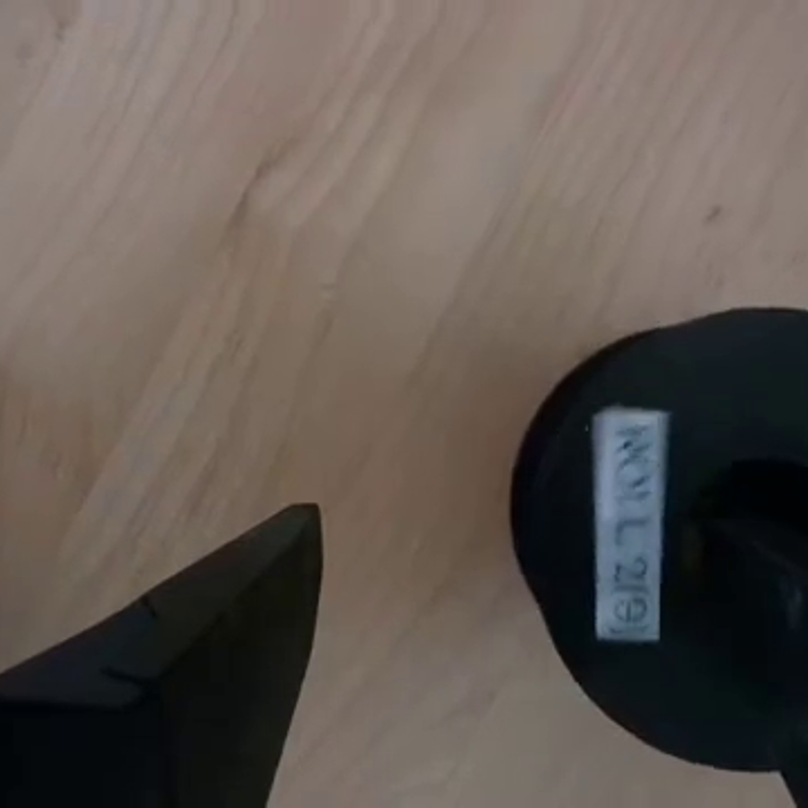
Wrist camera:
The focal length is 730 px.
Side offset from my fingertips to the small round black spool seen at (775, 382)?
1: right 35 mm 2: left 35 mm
1
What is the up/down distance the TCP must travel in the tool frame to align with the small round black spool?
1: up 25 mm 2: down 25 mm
1
